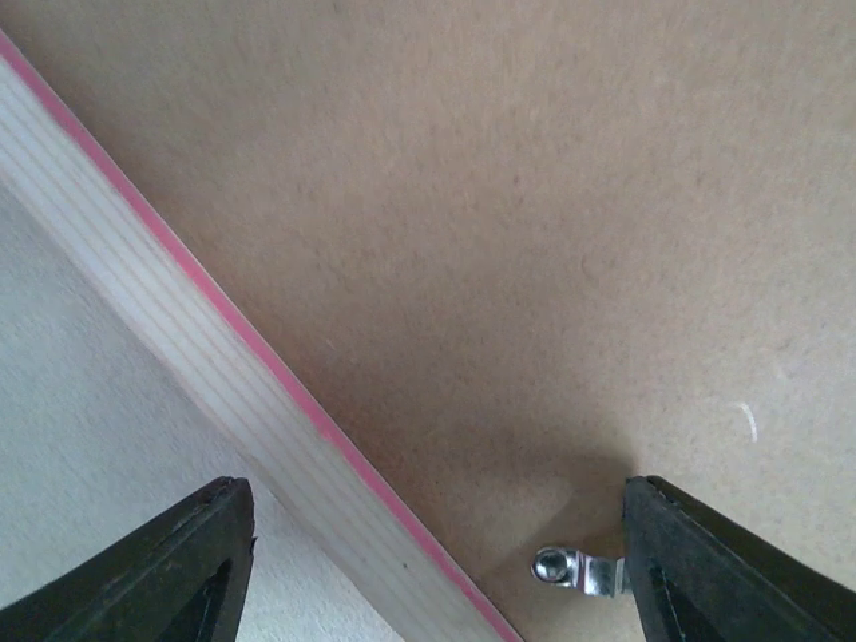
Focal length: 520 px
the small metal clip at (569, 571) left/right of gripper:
right
